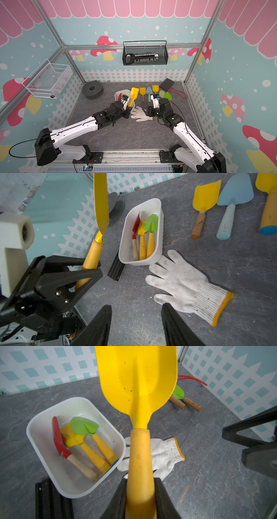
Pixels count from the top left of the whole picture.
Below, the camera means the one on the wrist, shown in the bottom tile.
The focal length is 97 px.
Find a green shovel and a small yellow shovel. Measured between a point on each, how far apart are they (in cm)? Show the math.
Green shovel: at (82, 425), depth ≈ 29.6 cm
Small yellow shovel: at (70, 437), depth ≈ 27.7 cm
Offset in the image plane ≈ 4.0 cm
Depth offset = 29.6 − 27.7 = 1.9 cm
Total distance = √(offset in the image plane² + depth offset²) = √(4.0² + 1.9²) = 4.4 cm
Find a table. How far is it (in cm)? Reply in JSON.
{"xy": [209, 481], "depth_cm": 29.6}
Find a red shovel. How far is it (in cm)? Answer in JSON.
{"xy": [57, 435], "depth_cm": 24.7}
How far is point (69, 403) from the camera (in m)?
0.297
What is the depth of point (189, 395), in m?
0.477
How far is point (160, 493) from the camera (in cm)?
6.3
